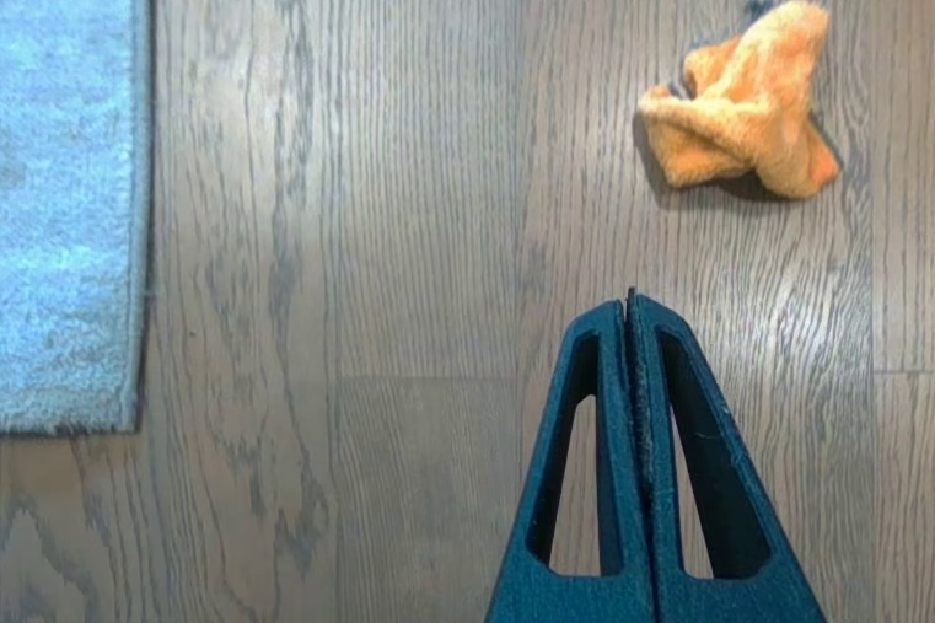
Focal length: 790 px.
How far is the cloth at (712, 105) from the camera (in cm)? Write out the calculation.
True span ~ 11.3 cm
Edge pixels: (638, 111), (812, 98)
Span in pixels = sqrt((812 - 638)**2 + (111 - 98)**2) = 174 px
Depth = focal length * true span / span in pixels = 790 * 11.3 / 174 = 51.3 cm
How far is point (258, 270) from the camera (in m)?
0.567
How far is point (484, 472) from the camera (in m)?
0.556
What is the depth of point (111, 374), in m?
0.555
